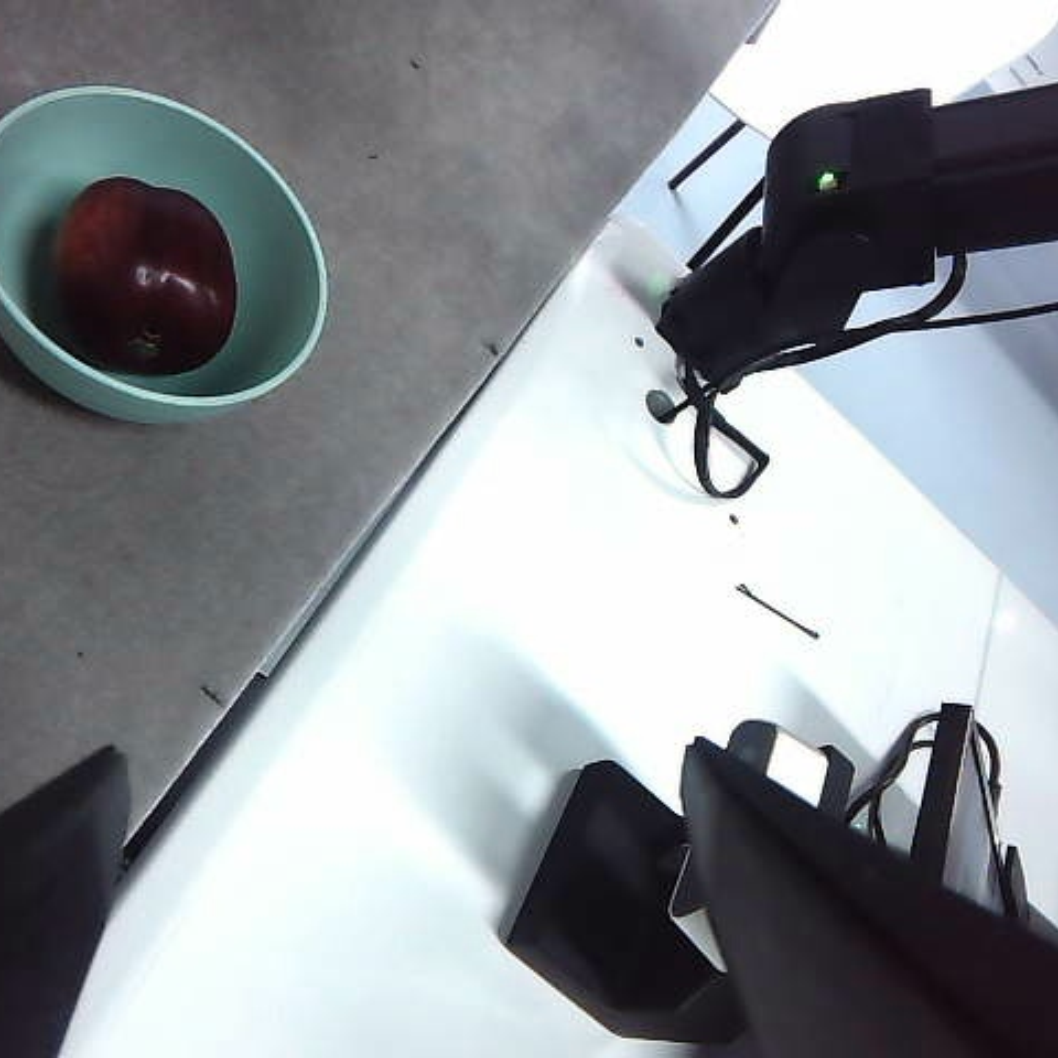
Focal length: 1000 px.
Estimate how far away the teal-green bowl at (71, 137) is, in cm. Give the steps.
Physical span ≈ 12.5 cm
Opposite edges: (104, 86), (187, 419)
Apparent span = sqrt((187 - 104)^2 + (419 - 86)^2) = 343 px
Distance = focal length * physical span / apparent span = 1000 * 12.5 / 343 = 36.4 cm
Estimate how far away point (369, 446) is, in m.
0.42
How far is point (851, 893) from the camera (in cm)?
8.4
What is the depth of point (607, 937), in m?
0.36
